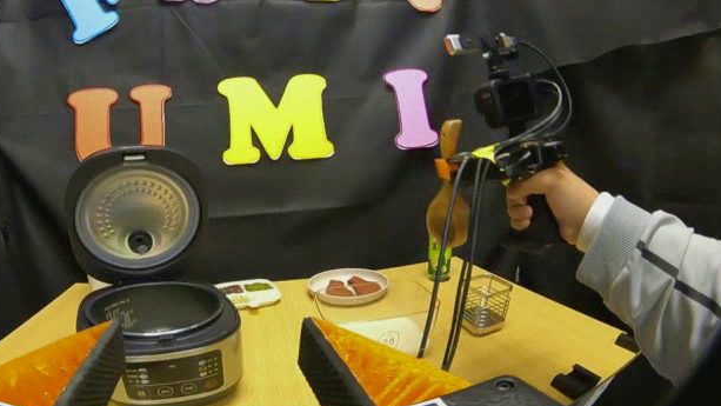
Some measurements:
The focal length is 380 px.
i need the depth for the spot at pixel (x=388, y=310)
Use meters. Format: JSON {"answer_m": 0.784}
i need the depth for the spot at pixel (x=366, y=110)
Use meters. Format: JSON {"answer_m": 1.148}
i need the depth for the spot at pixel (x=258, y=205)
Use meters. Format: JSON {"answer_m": 1.054}
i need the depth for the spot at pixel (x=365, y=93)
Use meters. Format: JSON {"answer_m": 1.147}
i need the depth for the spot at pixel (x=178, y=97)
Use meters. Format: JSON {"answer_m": 0.932}
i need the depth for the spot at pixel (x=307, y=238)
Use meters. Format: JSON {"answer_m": 1.120}
